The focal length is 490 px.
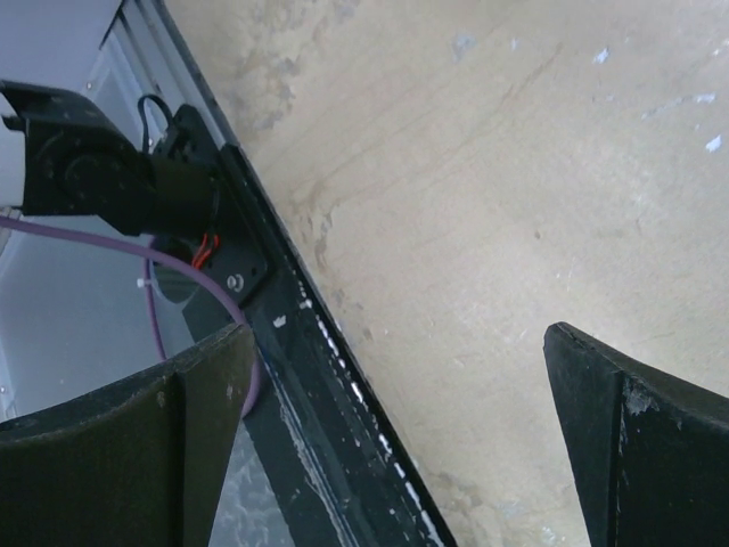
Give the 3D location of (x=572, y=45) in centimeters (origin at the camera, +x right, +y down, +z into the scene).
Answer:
(10.9, -12.0, 24.9)

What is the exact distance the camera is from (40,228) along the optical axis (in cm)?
33.5

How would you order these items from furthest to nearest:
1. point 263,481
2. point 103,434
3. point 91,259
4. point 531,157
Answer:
1. point 91,259
2. point 263,481
3. point 531,157
4. point 103,434

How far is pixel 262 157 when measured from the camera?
0.40 meters

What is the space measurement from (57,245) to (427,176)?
1.731 ft

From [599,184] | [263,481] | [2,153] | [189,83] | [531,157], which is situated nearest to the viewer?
[599,184]

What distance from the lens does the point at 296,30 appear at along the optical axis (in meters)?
0.39

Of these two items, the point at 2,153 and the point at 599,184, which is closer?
the point at 599,184

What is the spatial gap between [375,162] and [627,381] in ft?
0.85

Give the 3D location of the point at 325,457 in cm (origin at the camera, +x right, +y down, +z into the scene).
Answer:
(-2.6, 12.5, 33.6)

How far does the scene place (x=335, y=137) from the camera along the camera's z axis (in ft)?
1.16

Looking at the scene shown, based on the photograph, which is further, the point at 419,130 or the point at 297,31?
the point at 297,31

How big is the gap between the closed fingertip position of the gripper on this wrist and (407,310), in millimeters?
158

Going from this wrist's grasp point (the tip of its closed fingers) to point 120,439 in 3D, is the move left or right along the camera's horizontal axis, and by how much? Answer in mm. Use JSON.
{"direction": "left", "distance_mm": 50}

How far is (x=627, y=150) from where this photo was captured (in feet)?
0.75

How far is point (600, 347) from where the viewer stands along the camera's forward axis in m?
0.12

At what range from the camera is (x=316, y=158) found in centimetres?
36.4

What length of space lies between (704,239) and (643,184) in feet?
0.12

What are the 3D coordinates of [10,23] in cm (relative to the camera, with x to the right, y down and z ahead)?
(-35.8, -25.4, 52.6)

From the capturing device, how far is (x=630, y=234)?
22.6cm

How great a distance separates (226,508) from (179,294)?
7.32 inches

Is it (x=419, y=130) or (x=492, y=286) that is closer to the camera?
(x=492, y=286)

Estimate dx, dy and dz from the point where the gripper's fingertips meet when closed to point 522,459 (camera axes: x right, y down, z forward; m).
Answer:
(0.073, 0.081, 0.104)

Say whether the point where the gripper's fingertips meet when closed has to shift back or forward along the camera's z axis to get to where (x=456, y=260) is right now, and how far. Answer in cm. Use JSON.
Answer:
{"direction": "forward", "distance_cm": 13.7}

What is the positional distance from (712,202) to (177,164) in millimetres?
354

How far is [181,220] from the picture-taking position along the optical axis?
38.8cm

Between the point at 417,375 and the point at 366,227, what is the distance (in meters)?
0.10
